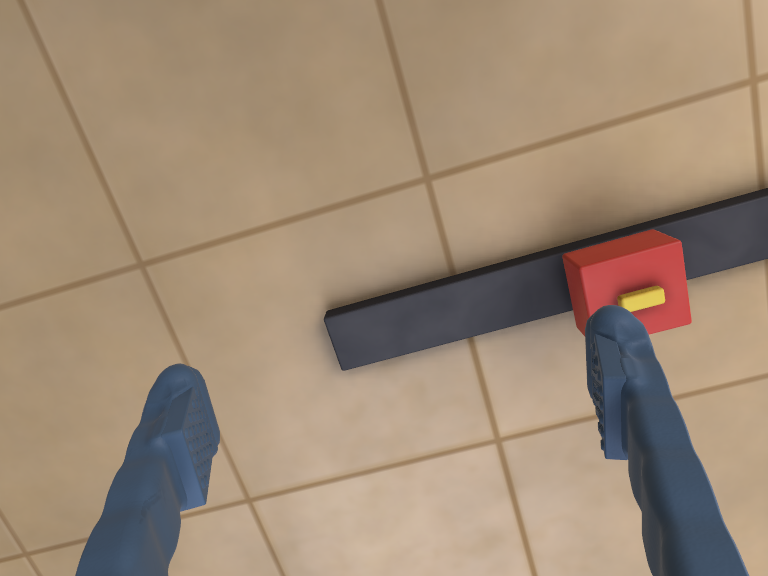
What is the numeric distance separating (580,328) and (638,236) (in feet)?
0.23

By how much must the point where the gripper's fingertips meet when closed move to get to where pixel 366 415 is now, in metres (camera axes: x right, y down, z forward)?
(-0.018, 0.074, 0.243)

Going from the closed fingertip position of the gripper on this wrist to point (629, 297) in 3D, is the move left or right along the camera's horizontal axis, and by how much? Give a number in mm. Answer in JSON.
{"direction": "right", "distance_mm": 140}

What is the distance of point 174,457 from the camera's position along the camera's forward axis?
0.14 m

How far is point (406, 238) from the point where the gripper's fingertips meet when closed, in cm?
20.9

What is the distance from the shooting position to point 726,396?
405mm

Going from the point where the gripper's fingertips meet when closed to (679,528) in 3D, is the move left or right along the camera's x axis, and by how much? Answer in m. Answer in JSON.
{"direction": "right", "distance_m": 0.046}

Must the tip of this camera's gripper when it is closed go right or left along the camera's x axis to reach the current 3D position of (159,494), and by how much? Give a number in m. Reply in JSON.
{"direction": "left", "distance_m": 0.057}

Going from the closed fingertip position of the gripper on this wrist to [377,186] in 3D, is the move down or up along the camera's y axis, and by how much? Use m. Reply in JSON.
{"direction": "up", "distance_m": 0.102}

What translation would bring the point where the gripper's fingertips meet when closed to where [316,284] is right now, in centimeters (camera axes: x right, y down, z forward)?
(-5.4, -3.3, 21.0)

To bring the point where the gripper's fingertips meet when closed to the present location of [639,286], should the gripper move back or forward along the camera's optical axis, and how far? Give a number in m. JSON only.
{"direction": "forward", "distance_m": 0.132}

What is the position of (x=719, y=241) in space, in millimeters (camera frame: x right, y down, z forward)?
(229, -32, 350)

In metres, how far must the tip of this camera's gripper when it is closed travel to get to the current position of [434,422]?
0.26

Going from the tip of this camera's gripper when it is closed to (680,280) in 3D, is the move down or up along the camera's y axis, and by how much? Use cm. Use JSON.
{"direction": "up", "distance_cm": 3.5}

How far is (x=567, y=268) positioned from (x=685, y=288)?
0.07m

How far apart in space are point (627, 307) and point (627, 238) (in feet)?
0.17

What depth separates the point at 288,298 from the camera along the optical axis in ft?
1.27

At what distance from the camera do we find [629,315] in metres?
0.15

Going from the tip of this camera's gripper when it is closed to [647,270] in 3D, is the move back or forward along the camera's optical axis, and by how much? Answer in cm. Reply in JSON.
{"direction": "forward", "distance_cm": 12.9}

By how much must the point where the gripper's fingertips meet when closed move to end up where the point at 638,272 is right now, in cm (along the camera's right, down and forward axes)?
(14.7, -3.9, 12.9)
